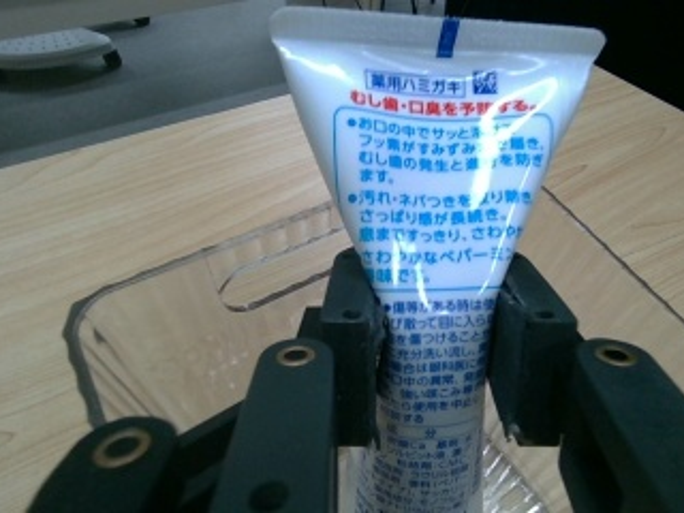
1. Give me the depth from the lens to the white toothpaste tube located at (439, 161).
about 8.3 cm
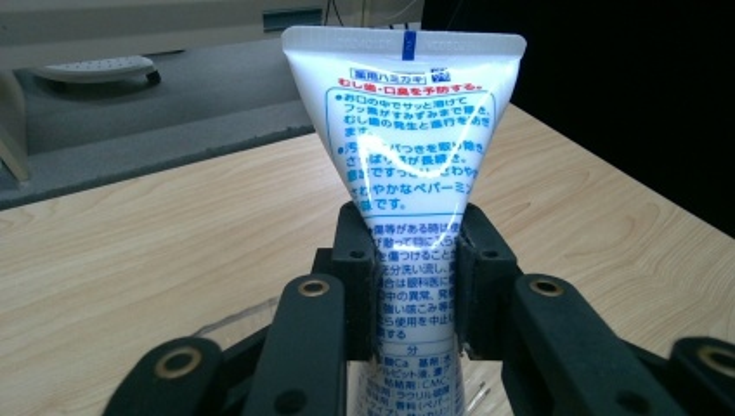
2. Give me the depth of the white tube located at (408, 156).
about 9.2 cm
